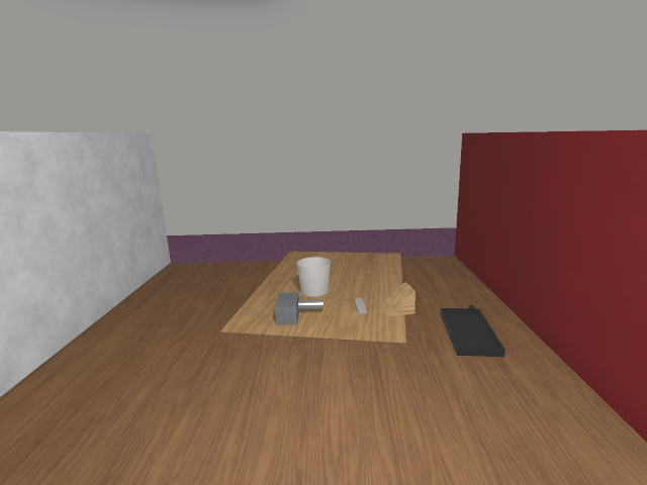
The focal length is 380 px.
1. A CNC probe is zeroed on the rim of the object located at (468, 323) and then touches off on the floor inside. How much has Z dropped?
1.4 cm
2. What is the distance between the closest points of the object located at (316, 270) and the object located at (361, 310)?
9.3 cm
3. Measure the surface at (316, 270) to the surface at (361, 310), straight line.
17.3 cm
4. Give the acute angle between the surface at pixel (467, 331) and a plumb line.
90 deg
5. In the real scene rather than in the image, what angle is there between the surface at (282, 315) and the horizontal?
90 deg
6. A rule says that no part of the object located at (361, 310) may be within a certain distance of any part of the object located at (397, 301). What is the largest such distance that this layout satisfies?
4.0 cm
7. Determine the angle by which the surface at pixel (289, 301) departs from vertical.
89 deg
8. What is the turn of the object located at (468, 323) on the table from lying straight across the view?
84 deg
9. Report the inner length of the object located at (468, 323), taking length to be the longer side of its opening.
18.1 cm
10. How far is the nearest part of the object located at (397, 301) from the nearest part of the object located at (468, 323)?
6.4 cm
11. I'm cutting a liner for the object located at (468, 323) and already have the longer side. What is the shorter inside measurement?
8.7 cm
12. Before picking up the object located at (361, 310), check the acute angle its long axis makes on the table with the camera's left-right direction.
86 deg
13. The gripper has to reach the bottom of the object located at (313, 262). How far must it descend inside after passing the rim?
8.5 cm
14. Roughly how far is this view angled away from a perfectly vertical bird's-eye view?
74 deg
